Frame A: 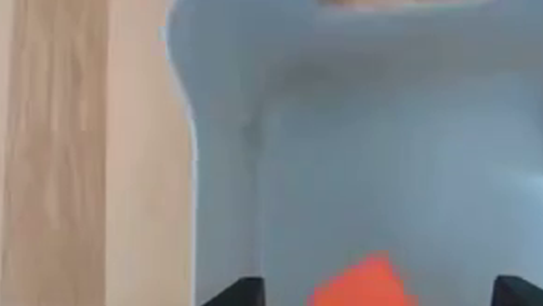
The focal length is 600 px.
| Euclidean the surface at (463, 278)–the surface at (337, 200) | 5.2 cm |
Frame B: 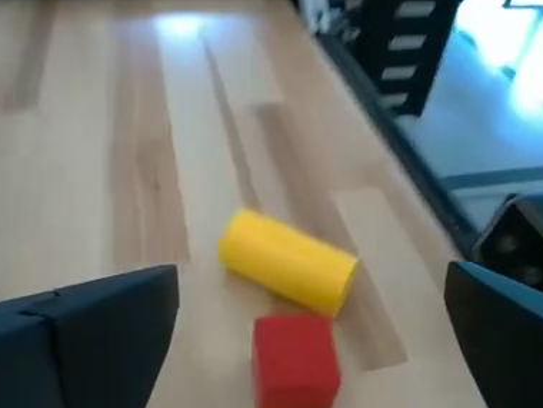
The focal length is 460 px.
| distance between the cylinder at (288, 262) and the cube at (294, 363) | 5.0 cm |
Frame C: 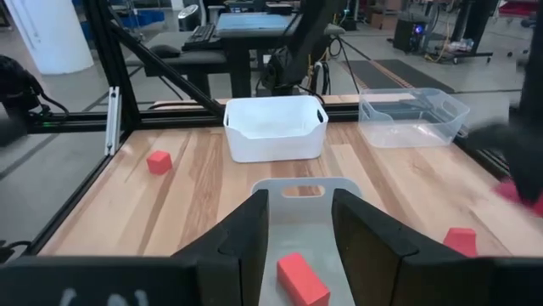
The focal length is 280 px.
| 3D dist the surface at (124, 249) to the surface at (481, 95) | 361.3 cm |
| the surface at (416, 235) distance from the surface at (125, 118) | 68.5 cm |
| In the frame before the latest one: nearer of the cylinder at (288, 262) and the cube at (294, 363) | the cube |
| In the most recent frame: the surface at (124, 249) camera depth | 36.6 cm |
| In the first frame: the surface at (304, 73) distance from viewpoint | 21.5 cm |
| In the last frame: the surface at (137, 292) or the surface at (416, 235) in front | the surface at (137, 292) |
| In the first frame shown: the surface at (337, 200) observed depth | 21.8 cm |
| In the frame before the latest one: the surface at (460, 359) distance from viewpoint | 20.7 cm |
